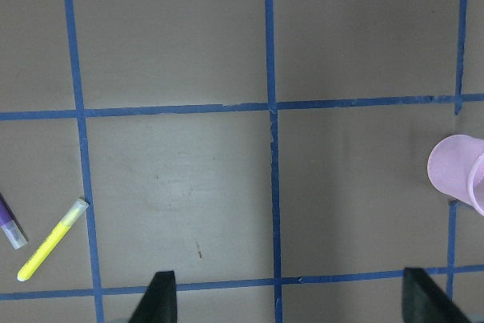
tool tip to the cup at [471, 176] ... 31.3 centimeters.
